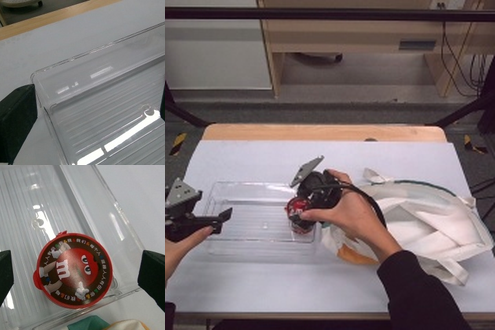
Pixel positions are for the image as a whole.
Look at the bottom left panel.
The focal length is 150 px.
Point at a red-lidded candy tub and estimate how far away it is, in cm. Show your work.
Pixel: (74, 273)
Edge pixels: (40, 254), (109, 288)
Apparent span = √((109 − 40)² + (288 − 254)²) = 77 px
Real span ≈ 6.3 cm
Distance = focal length × real span / apparent span = 150 × 6.3 / 77 = 12.3 cm
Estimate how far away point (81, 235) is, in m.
0.134
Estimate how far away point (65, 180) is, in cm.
26.0
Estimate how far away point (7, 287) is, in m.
0.089
